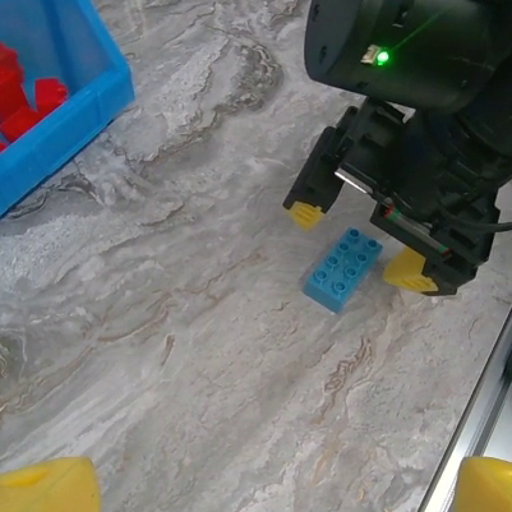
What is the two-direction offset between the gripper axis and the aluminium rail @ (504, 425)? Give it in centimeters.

The in-plane displacement from the gripper axis to the aluminium rail @ (504, 425) amounts to 16.0 centimeters right and 15.8 centimeters down.

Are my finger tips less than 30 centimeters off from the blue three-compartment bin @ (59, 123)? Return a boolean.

False

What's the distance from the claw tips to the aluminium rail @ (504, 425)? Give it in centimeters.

The fingertips are 30.5 centimeters from the aluminium rail @ (504, 425).

